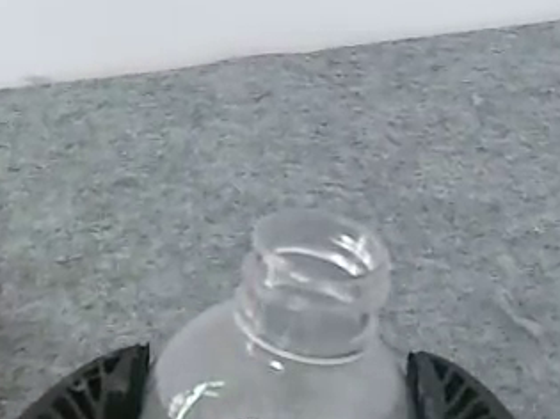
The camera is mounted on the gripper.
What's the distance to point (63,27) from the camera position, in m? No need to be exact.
about 0.45 meters

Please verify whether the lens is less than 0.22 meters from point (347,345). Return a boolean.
true

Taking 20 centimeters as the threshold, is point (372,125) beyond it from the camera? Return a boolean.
true

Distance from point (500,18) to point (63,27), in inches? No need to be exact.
about 10 inches

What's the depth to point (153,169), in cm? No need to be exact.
about 40 centimeters

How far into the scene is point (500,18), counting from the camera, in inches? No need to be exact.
about 20 inches

